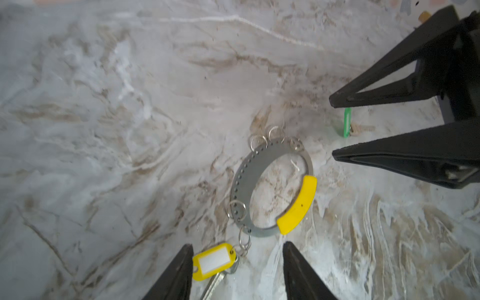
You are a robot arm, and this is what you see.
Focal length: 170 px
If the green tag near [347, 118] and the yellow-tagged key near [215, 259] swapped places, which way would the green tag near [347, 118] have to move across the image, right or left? left
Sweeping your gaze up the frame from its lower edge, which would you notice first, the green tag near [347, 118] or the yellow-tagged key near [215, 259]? the yellow-tagged key
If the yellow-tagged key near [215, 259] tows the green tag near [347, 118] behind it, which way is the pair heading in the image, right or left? left
